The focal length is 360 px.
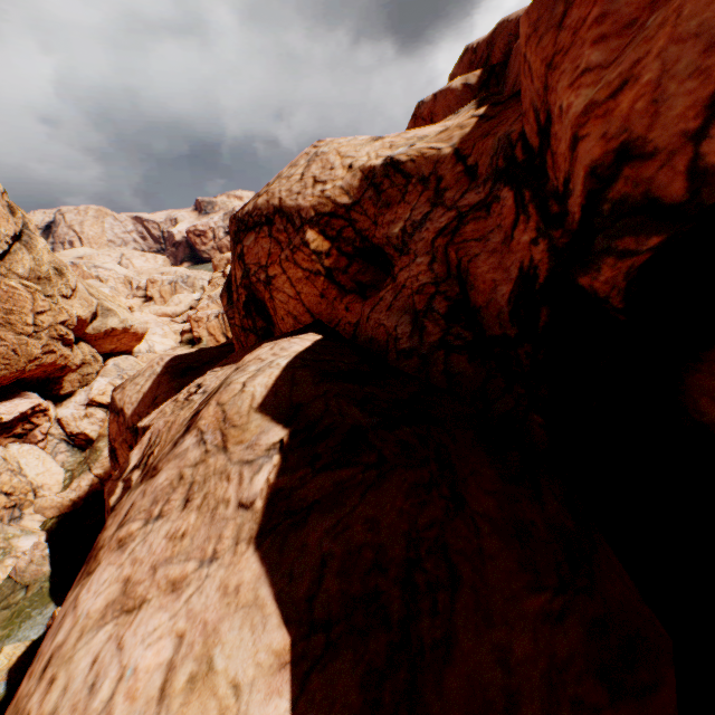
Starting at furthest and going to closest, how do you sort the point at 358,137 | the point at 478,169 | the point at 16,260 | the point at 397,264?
the point at 16,260
the point at 358,137
the point at 397,264
the point at 478,169

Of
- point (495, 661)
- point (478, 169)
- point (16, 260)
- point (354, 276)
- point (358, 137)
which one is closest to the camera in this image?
point (495, 661)

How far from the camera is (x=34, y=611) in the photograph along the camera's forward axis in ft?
73.7

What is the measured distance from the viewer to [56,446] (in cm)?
3528

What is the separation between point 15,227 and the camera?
3338 cm

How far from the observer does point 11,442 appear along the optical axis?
104 feet

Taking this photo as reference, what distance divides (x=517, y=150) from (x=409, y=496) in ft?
22.6

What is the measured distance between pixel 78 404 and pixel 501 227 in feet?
145

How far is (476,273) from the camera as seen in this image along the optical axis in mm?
8047

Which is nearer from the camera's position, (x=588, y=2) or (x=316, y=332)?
(x=588, y=2)

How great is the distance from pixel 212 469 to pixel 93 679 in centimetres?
311

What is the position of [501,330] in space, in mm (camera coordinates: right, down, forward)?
(3154, -601, 7855)

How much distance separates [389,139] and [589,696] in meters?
13.7

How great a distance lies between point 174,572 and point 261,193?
1287 cm

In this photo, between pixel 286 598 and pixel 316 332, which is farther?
pixel 316 332

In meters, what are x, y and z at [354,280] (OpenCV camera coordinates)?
(-0.09, -2.49, 11.63)

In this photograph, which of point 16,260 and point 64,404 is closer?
point 16,260

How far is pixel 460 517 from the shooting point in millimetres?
4742

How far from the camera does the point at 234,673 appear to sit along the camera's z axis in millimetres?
4156

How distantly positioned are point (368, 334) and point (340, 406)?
158 inches

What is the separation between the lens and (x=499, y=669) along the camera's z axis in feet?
11.9

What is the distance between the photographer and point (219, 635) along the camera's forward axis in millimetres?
4516

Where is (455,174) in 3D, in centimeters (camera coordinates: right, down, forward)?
(249, -465, 910)
